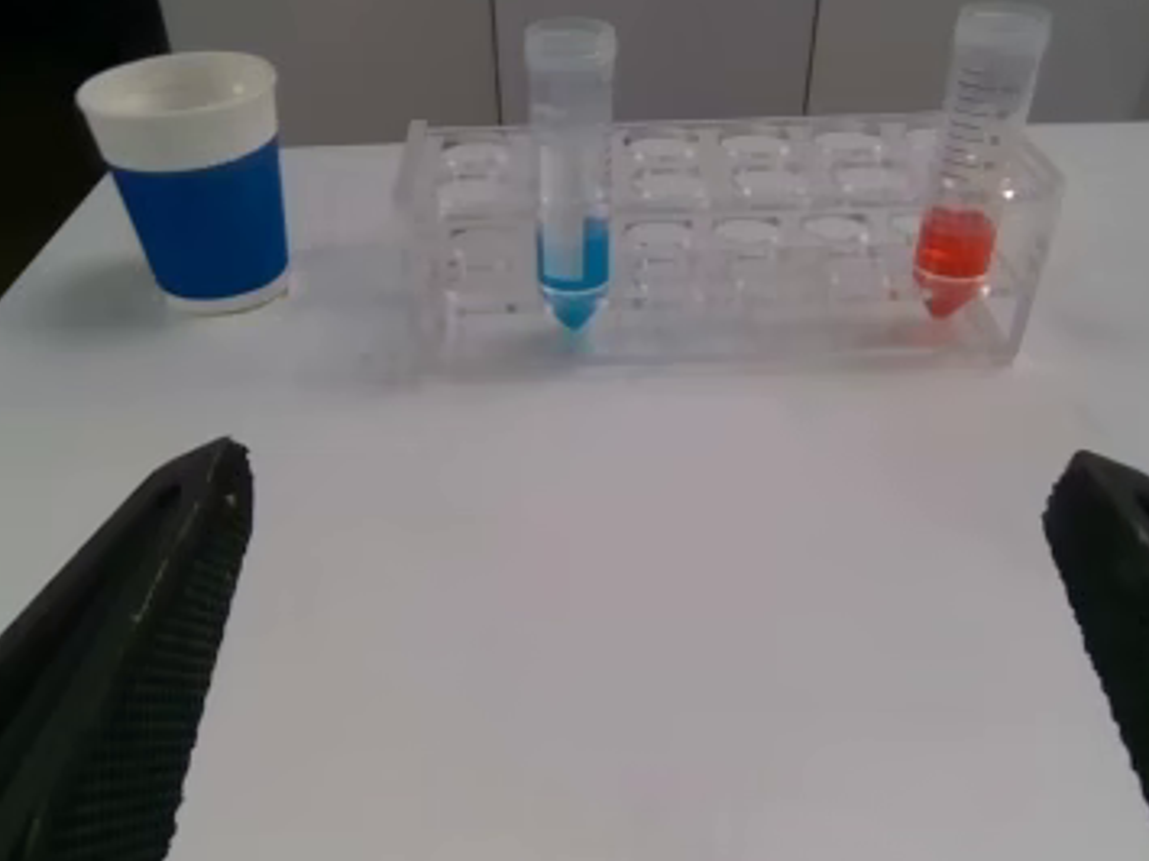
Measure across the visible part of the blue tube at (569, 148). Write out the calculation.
Real size ≈ 10.8 cm
Edge pixels: (569, 21), (569, 328)
Apparent size = 328 - 21 = 307 px
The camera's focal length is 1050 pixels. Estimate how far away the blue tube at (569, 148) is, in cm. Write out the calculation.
Distance = focal length * real size / apparent size = 1050 * 10.8 / 307 = 36.9 cm
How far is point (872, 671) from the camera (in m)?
0.295
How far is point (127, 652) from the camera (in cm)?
8.5
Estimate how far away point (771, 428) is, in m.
0.384
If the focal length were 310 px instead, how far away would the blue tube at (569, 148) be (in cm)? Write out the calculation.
Distance = focal length * real size / apparent size = 310 * 10.8 / 307 = 10.9 cm
